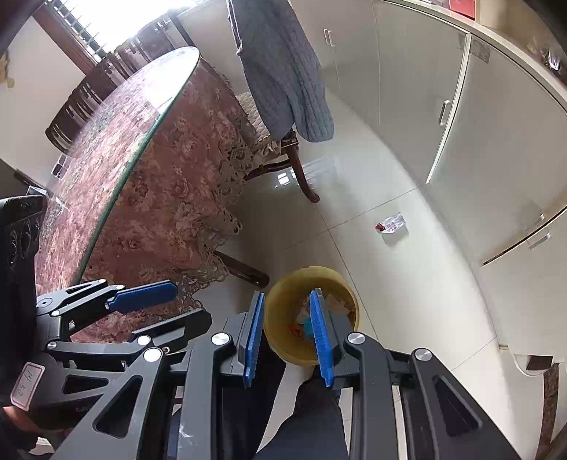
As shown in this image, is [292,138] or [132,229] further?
[292,138]

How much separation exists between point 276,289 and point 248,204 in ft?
1.945

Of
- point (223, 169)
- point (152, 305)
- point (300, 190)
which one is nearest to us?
point (152, 305)

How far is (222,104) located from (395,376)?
1.821 feet

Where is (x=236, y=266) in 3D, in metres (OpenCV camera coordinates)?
(-0.177, 0.134, 0.822)

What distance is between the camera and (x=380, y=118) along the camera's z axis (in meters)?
0.926

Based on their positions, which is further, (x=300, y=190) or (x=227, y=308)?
(x=300, y=190)

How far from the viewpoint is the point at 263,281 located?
91.6cm

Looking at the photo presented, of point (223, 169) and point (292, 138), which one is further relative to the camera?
point (292, 138)

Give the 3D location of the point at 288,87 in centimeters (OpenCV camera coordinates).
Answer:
(1.1, -33.0, 44.5)

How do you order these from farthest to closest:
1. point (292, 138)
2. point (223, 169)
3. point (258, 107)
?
point (292, 138) > point (258, 107) > point (223, 169)

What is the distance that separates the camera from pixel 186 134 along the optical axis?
350 mm

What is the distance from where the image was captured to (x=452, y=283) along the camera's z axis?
27.68 inches

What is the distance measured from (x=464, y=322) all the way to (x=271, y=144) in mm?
984

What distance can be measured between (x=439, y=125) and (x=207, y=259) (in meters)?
0.788

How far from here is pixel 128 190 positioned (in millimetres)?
266

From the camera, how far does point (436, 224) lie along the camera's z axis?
0.809 m

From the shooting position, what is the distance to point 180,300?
0.422 m

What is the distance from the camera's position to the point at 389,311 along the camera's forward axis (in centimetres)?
75.4

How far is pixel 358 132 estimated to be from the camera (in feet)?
3.686

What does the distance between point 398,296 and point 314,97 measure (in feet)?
2.439

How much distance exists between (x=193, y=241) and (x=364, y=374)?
0.425m

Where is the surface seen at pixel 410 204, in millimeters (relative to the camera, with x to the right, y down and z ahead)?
(564, -119, 883)
